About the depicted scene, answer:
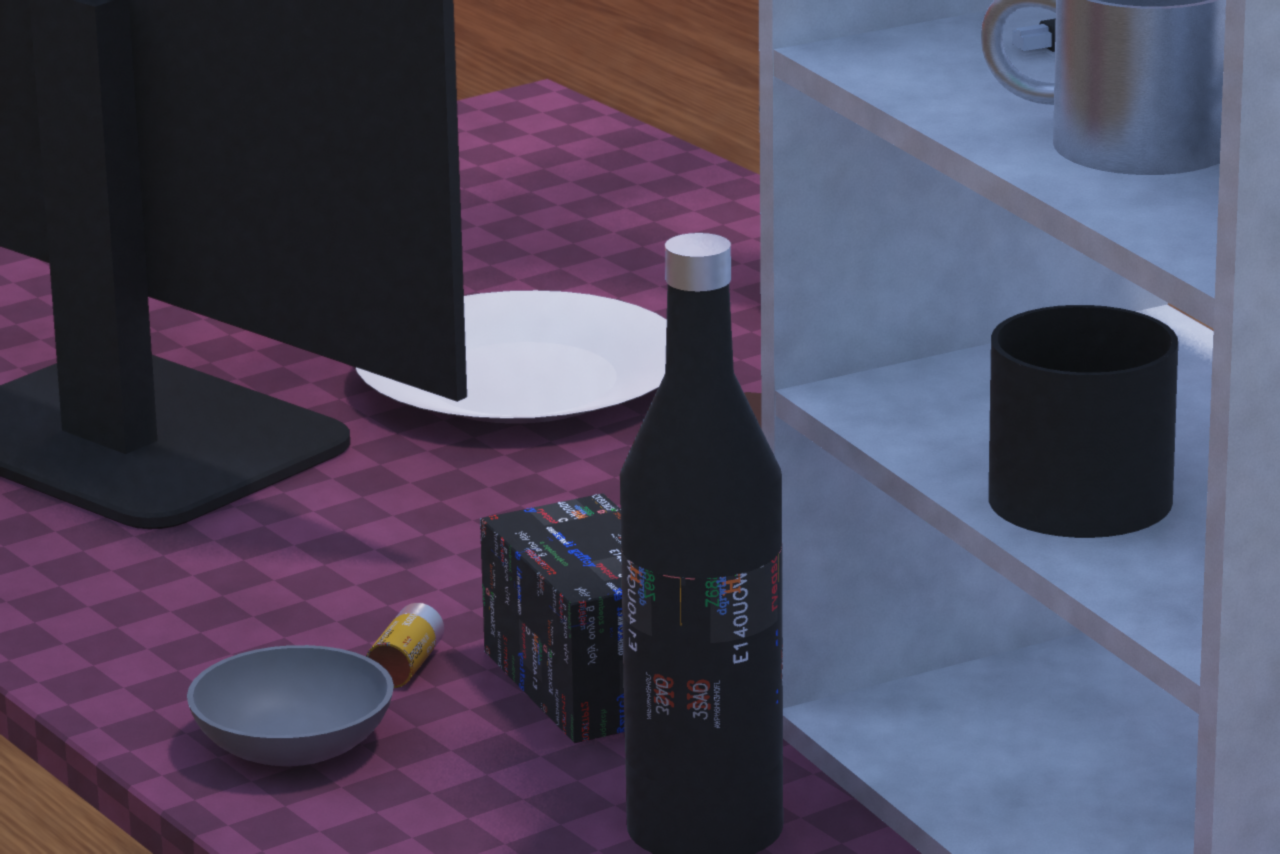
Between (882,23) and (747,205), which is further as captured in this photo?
(747,205)

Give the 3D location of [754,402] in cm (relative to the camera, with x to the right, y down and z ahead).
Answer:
(6.8, -1.4, 257.9)

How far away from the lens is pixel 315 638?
7.598ft

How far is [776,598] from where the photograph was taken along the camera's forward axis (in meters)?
2.054

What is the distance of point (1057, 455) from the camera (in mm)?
1956

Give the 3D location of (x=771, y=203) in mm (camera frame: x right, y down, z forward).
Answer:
(63, -107, 2095)

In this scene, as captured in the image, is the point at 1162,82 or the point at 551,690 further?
the point at 551,690

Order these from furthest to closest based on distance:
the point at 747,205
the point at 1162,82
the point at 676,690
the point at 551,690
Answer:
the point at 747,205 → the point at 551,690 → the point at 676,690 → the point at 1162,82

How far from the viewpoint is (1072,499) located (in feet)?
6.438

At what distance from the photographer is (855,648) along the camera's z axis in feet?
7.254

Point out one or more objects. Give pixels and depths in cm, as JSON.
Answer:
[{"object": "box", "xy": [558, 610], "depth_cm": 218.5}, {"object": "battery", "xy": [408, 642], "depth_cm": 225.7}]

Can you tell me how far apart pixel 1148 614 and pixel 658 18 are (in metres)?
3.911

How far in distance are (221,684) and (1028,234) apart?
0.467 meters

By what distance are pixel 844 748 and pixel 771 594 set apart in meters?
0.145

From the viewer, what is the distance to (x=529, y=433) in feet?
8.408

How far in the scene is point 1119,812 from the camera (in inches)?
82.53

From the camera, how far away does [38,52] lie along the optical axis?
2458 millimetres

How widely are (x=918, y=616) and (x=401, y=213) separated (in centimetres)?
36.0
